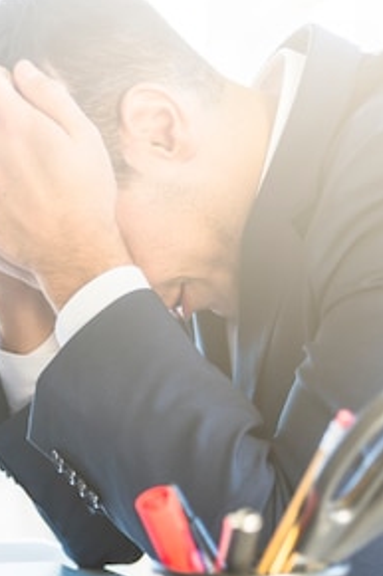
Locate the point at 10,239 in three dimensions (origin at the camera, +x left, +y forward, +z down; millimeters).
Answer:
(151, 1262, -41)

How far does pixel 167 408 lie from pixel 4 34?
42 cm

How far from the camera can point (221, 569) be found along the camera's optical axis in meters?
0.67

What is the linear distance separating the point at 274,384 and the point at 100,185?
0.28 metres

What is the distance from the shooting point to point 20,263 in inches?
49.7

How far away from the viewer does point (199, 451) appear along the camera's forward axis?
107cm

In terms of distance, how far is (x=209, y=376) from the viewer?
1.10 metres

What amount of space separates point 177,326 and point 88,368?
0.07m

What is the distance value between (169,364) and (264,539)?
0.34 meters

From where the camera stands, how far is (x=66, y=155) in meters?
1.24

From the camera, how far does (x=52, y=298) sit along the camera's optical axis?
3.98 feet

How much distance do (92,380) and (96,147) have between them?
25cm

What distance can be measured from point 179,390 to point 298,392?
0.11 m

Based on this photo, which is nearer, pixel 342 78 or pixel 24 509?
pixel 342 78

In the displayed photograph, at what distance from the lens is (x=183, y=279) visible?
1437 millimetres

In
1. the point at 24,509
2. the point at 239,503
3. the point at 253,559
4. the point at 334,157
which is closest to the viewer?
the point at 253,559

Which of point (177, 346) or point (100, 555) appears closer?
point (177, 346)

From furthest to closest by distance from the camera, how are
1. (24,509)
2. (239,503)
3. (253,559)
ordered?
(24,509), (239,503), (253,559)

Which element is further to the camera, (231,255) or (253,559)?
(231,255)

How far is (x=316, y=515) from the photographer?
2.08ft

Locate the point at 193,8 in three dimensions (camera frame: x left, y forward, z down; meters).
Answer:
(0.00, 2.20, -0.40)

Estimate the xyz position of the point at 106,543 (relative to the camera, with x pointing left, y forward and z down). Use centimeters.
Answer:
(8, 149, 25)

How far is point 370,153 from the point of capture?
4.14 ft
